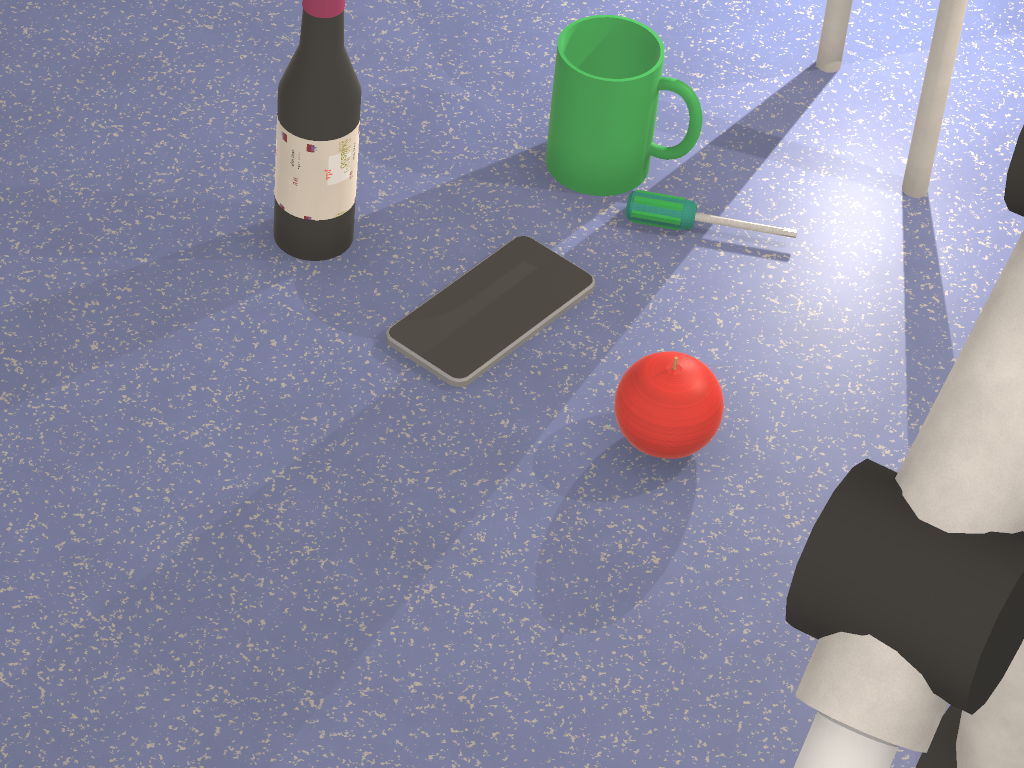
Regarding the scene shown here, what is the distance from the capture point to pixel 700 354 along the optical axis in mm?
2400

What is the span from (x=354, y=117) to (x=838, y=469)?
0.428m

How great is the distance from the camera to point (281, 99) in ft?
7.737

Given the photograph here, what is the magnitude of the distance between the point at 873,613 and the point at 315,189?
0.969 m

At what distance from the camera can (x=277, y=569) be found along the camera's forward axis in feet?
7.269

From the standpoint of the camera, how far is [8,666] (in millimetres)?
2136

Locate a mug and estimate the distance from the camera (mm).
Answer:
(610,106), 2460 mm

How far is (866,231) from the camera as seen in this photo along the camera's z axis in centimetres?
251.4

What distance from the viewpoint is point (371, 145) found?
2544 mm

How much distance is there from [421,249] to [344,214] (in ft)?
0.232

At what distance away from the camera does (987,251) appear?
8.227 ft

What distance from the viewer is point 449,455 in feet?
7.566

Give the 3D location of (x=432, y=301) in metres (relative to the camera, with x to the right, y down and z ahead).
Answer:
(-0.058, -0.060, 2.408)

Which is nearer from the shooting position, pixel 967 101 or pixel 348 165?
pixel 348 165

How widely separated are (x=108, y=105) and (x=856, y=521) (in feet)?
3.856

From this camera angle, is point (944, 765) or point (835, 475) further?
point (835, 475)

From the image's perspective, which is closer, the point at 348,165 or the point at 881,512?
the point at 881,512

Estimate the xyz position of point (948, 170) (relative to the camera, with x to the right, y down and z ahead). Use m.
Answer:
(0.341, -0.167, 2.574)

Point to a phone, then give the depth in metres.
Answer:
(490, 311), 2.405 metres
